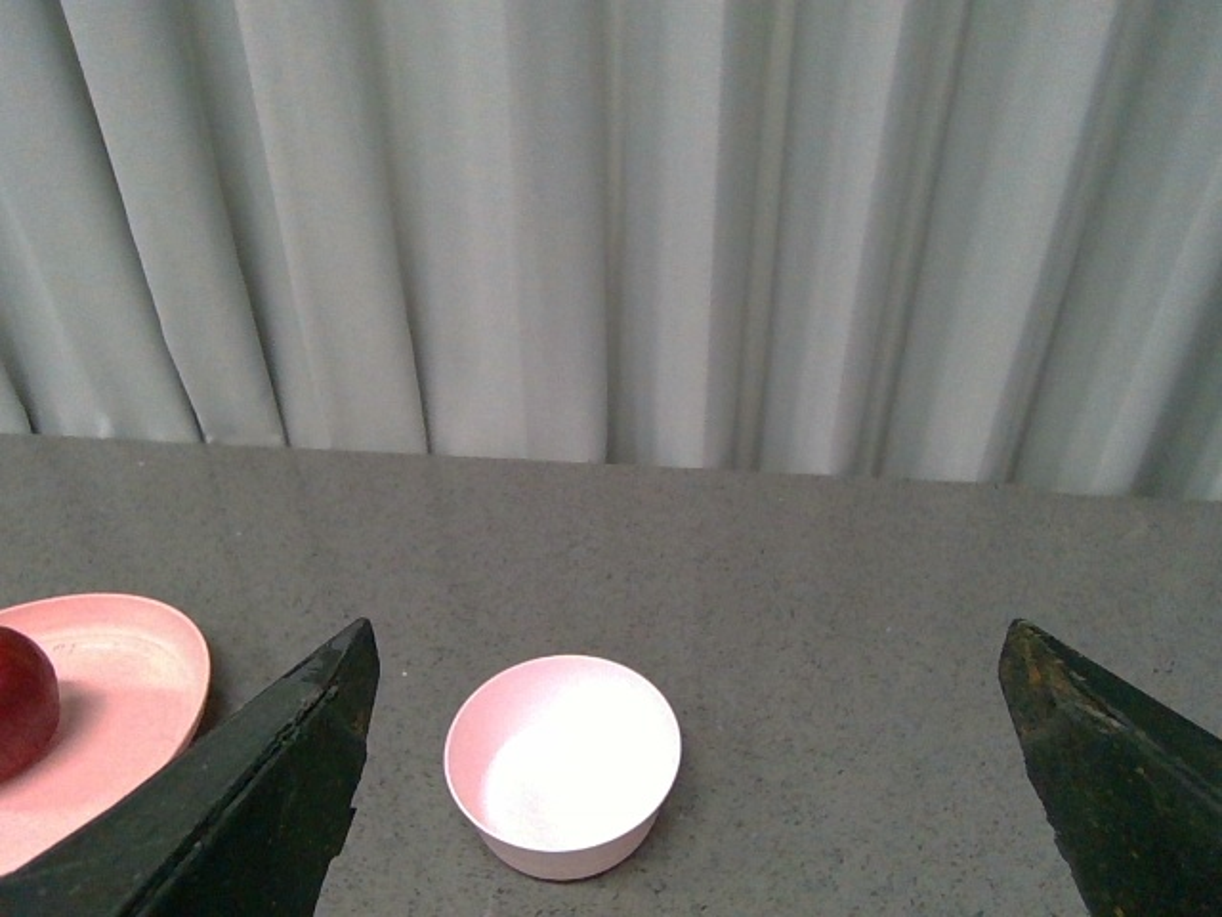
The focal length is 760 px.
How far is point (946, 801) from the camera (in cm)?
41.4
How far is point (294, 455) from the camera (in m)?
0.751
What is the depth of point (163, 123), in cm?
58.7
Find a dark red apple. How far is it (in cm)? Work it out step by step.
Location: (27, 673)
Endpoints: (29, 639), (29, 765)
Size in pixels = 765 − 639 = 126 px
True size ≈ 7.1 cm
Depth = focal length × true size / size in pixels = 760 × 7.1 / 126 = 42.8 cm
